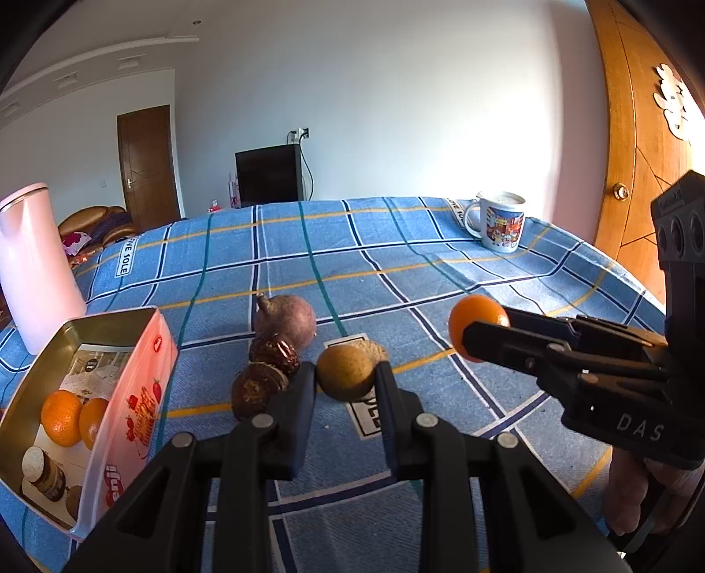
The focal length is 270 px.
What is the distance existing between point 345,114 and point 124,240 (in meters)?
1.423

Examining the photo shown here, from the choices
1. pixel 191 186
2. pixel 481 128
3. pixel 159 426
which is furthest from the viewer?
pixel 191 186

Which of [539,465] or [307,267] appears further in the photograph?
[307,267]

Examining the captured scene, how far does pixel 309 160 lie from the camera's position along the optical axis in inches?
63.96

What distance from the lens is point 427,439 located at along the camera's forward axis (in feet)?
0.231

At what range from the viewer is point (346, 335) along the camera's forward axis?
0.776ft

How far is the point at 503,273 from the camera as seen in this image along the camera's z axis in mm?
342

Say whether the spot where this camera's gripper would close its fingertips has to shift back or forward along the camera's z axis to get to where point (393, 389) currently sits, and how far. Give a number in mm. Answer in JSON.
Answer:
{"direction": "back", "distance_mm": 33}

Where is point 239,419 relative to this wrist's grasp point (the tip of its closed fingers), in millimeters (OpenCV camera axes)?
(-67, 41, 21)

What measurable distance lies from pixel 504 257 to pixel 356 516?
0.445 metres

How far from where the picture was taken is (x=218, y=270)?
348 millimetres

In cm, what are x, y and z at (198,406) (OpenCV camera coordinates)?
(-10.7, 7.7, 16.6)

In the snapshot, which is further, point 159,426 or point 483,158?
point 483,158

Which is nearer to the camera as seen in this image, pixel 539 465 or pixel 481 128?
pixel 539 465

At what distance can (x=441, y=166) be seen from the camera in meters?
1.132

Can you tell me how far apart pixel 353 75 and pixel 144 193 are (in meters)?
3.675

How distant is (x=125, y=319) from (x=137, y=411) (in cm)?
11.1

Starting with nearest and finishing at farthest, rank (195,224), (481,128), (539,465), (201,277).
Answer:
(539,465) < (201,277) < (195,224) < (481,128)

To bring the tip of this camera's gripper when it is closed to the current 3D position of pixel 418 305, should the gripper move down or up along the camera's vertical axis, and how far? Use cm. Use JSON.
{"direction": "up", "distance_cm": 3.0}

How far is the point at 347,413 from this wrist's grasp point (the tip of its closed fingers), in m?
0.054

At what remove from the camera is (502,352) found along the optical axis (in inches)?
4.07

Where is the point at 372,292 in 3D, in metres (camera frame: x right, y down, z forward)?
(0.032, -0.011, 0.304)

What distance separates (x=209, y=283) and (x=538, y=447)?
0.387m

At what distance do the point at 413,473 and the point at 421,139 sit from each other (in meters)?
1.407

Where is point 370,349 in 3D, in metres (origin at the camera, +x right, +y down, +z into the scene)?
(0.017, 0.033, 0.181)

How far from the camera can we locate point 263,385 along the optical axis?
0.157 meters

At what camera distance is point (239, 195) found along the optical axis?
2.149m
